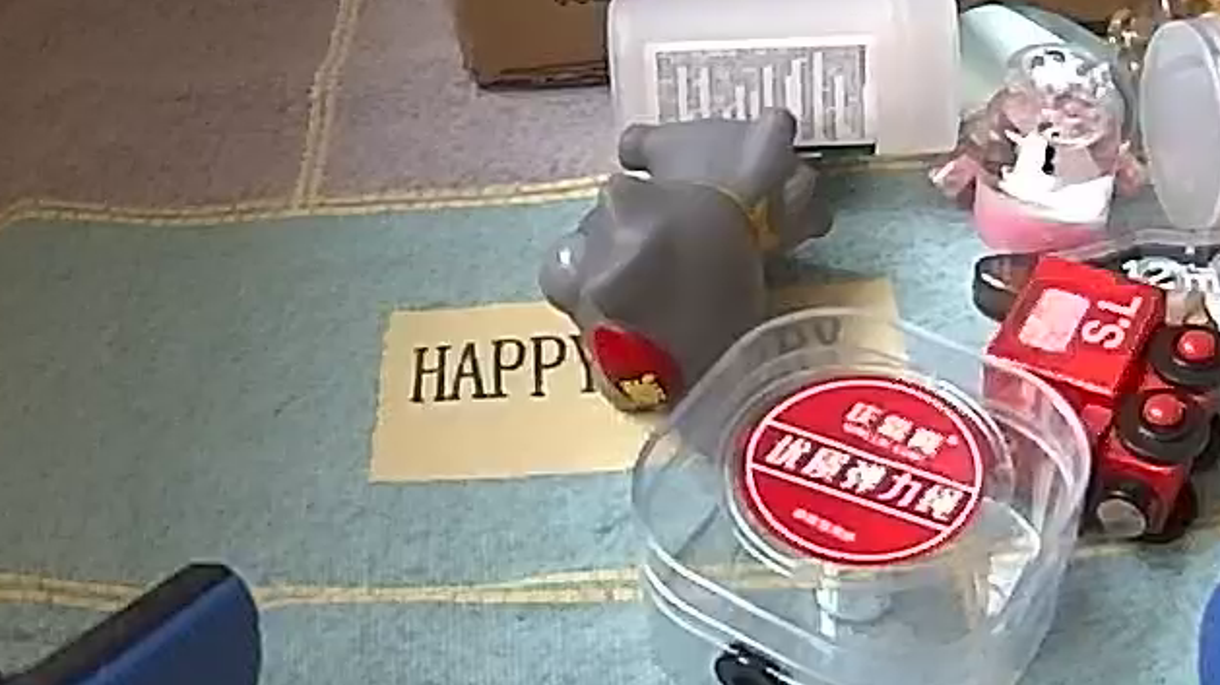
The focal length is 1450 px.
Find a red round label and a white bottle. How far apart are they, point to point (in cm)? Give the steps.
Red round label: at (862, 462), depth ~ 25.1 cm
White bottle: at (850, 51), depth ~ 33.6 cm
Offset across the image ~ 8.3 cm
Depth offset = 33.6 - 25.1 = 8.5 cm
Straight-line distance = sqrt(offset across the image**2 + depth offset**2) = sqrt(8.3**2 + 8.5**2) = 11.9 cm
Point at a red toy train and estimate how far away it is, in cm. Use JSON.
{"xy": [1098, 330], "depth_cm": 29.0}
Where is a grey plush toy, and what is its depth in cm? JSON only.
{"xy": [656, 278], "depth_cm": 28.1}
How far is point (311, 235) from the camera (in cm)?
36.2
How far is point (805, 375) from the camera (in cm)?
26.7
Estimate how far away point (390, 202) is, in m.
0.37
